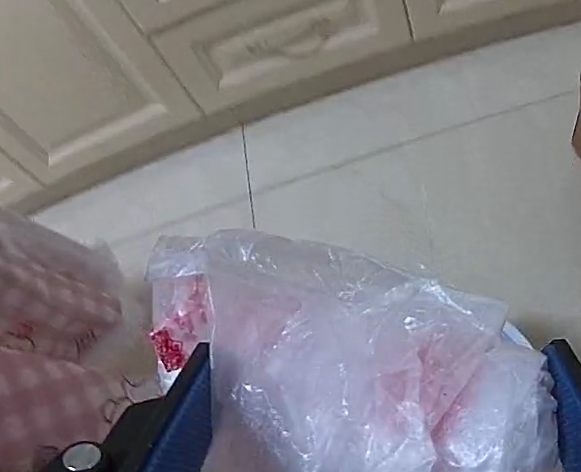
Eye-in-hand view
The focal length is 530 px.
1. Camera distance of point [464, 127] (cm)? No need to be exact. Number only.
88
2. Is the camera more than 40 centimetres away from point [449, 27]?
Yes.
3. Please estimate how far point [32, 116] lies from point [196, 200]. Measure in cm. No need to be exact. Number only.
36
4. Point [235, 84] to point [449, 27], how far (cm)? No need to be exact. Number only.
39
5. Tell me the distance from the camera to point [32, 116]. Measure in cm. No need to be exact. Number only.
90
6. Give me the depth of point [196, 200]. Measure in cm. No need to be exact. Number only.
102
